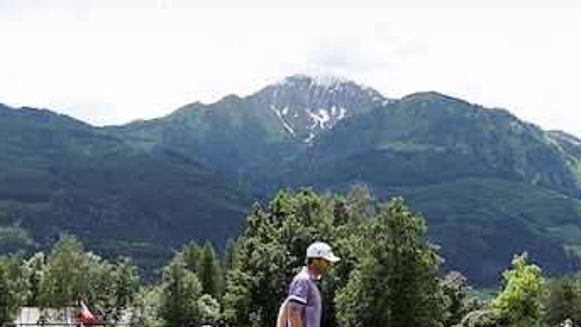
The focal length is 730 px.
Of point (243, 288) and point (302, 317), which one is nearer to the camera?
point (302, 317)

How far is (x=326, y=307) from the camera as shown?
6708cm

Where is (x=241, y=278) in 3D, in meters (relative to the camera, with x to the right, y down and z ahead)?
(-4.58, 10.74, 67.32)

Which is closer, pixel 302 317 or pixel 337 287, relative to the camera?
pixel 302 317

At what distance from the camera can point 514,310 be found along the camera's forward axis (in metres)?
40.6

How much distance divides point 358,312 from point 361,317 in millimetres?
490

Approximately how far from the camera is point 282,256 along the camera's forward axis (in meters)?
64.2

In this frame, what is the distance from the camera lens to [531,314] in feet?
133

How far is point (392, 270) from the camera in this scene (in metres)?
59.1

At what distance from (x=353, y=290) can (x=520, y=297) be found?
2144 cm

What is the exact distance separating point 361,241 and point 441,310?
862 cm

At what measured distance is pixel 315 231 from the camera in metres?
66.0

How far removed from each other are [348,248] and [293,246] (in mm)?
5151

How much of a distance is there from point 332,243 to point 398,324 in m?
12.0

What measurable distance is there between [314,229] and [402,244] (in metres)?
9.29

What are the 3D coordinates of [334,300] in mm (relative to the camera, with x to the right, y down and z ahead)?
(3868, 12122, 64108)

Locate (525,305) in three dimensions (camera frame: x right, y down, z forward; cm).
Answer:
(1288, 783, 4044)

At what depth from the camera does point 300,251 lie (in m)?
65.3

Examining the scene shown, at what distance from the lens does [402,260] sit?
194ft

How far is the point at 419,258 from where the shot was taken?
59.4 m
